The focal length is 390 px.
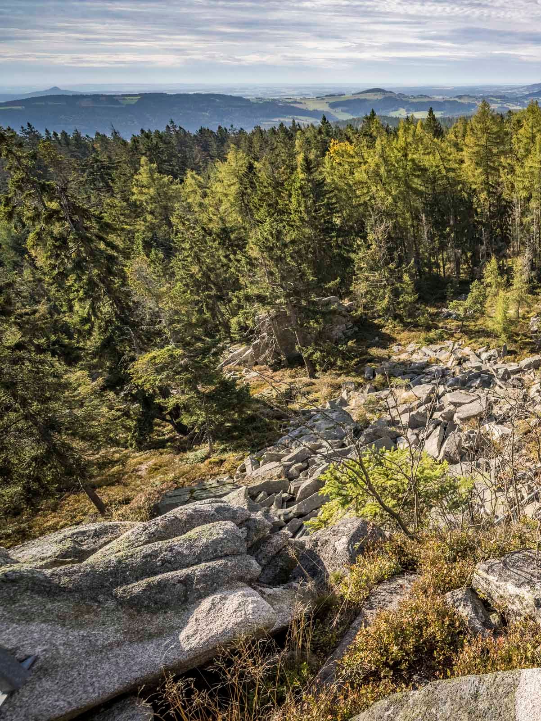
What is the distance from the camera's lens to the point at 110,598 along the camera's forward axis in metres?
4.87

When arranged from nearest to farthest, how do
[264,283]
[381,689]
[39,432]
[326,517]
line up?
[381,689] → [326,517] → [39,432] → [264,283]

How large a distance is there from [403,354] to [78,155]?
266 ft

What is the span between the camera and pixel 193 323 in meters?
25.7

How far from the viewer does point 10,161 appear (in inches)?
571

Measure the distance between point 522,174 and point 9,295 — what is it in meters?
38.7

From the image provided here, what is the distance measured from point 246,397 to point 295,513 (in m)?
7.64

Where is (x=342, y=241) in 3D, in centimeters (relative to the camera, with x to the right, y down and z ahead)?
(732, -1212, 4003)

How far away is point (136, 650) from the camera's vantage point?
4305 mm

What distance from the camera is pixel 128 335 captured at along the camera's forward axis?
18.8m

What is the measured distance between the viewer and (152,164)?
54344mm

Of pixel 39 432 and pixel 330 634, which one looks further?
pixel 39 432

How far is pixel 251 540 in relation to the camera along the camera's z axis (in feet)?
21.8

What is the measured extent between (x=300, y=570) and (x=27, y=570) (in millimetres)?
3826

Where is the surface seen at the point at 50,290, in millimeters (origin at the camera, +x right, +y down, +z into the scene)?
(-21635, -6895, 38531)

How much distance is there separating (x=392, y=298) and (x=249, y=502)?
27.5 m

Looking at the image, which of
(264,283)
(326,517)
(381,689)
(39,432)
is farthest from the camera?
(264,283)

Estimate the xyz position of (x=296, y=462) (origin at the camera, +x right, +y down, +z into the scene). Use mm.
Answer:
(960, 3708, 14305)

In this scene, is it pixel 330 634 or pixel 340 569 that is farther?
pixel 340 569

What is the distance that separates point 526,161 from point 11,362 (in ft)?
130

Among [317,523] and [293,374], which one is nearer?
[317,523]

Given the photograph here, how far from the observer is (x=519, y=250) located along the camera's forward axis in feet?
131

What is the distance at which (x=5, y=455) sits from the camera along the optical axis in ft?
38.9
